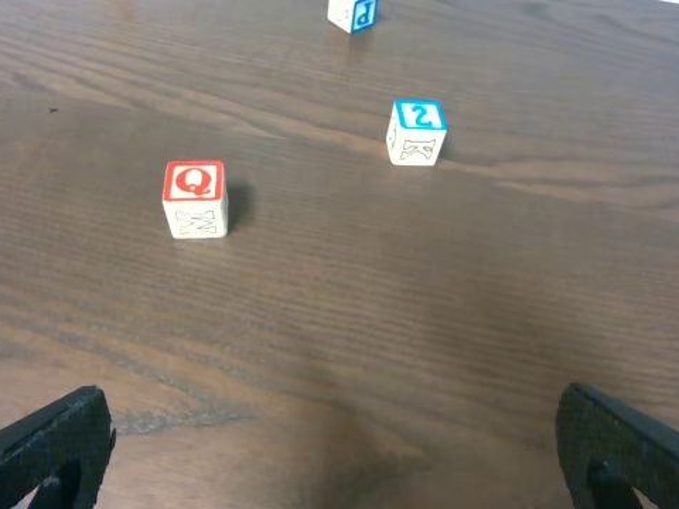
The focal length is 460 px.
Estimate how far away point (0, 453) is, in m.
0.067
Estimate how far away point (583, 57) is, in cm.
40.9
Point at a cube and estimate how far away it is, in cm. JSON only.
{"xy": [194, 200], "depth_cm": 23.3}
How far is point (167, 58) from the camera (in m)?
0.356
